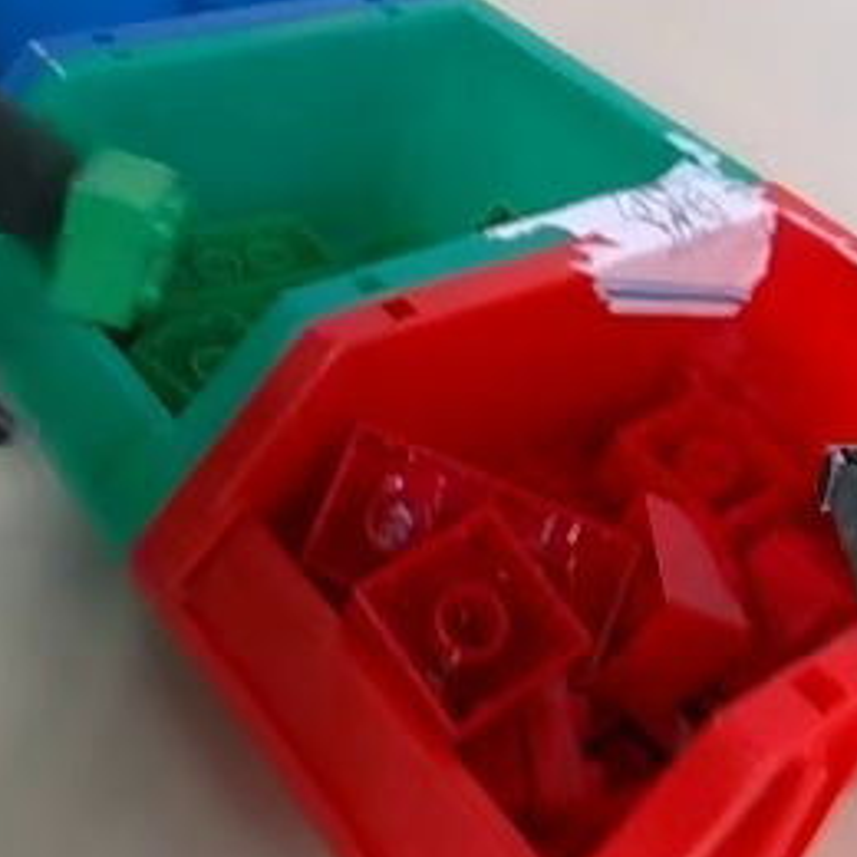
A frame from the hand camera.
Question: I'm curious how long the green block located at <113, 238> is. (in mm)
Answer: approximately 36 mm

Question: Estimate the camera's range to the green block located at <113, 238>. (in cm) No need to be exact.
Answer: approximately 27 cm

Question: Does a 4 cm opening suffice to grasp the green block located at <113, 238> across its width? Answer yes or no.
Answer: yes

